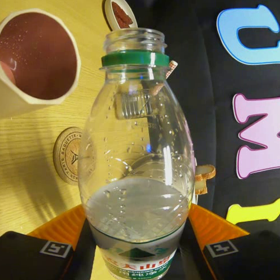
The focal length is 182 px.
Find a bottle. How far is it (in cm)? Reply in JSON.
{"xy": [137, 152], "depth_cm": 7.9}
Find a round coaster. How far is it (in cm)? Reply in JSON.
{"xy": [68, 154], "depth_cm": 24.1}
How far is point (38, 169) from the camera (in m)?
0.194
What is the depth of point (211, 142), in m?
0.621
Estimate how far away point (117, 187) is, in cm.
8.0
